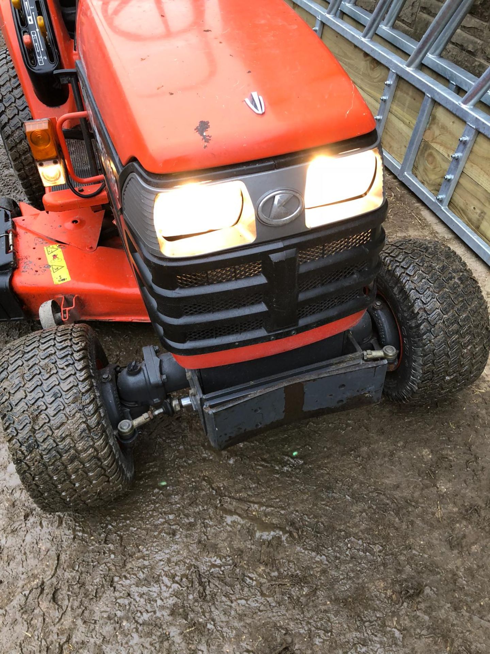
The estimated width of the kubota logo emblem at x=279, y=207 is 0.3 ft.
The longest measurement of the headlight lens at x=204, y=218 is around 0.6 ft.
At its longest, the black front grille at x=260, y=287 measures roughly 1.5 ft.
